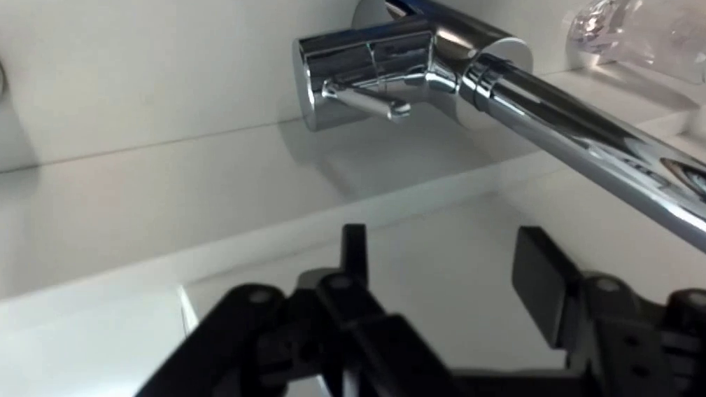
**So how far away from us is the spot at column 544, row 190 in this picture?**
It's 0.349 m away.

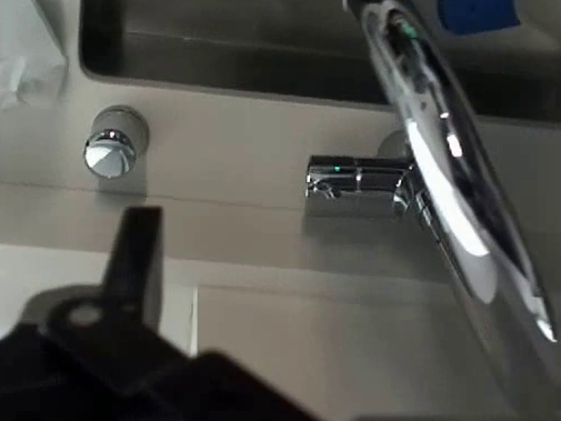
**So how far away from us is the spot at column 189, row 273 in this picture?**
It's 0.623 m away.

